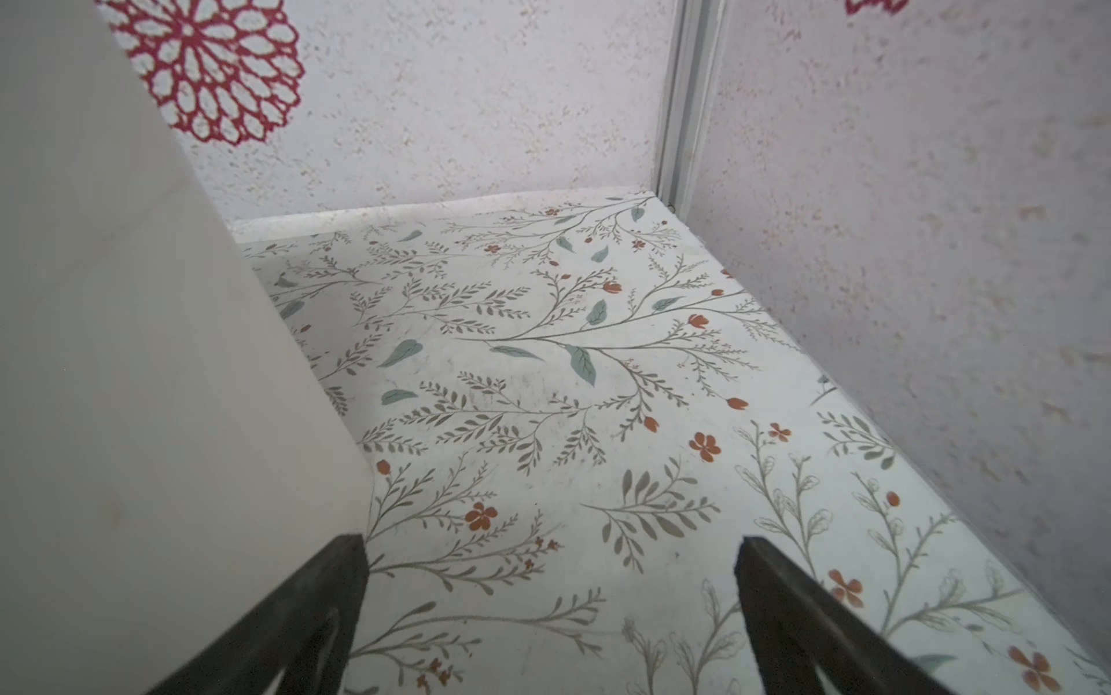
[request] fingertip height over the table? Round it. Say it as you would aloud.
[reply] nine centimetres
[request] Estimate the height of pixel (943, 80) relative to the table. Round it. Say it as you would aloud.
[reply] fourteen centimetres
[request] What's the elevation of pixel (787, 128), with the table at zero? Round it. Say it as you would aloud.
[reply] nine centimetres
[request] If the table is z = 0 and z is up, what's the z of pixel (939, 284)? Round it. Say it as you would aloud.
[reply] five centimetres
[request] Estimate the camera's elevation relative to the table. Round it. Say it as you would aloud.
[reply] nineteen centimetres
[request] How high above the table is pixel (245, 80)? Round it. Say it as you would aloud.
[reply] thirteen centimetres
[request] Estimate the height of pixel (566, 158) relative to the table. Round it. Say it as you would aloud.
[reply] three centimetres
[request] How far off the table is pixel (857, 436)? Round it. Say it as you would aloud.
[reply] zero centimetres
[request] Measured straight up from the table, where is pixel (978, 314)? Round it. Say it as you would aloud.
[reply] five centimetres
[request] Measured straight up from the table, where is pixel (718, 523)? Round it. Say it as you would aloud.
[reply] zero centimetres
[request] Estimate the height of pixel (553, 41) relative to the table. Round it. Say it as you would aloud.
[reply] fourteen centimetres
